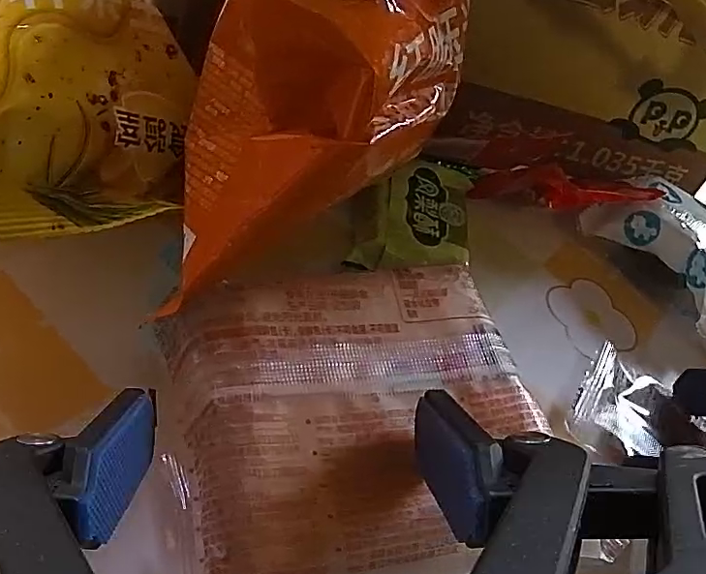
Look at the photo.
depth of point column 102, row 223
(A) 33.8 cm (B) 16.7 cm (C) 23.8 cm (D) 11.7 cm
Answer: B
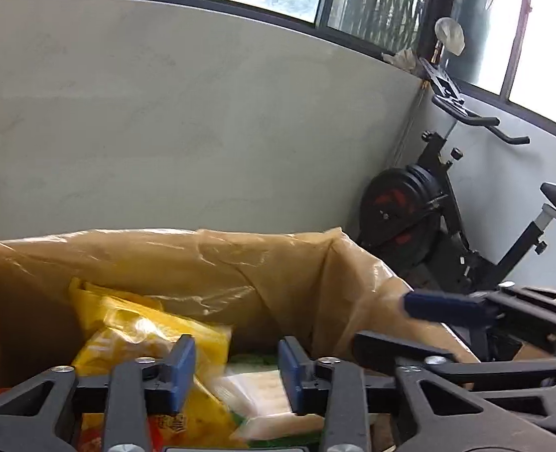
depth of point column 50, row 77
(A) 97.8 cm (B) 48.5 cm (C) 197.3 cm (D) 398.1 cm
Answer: A
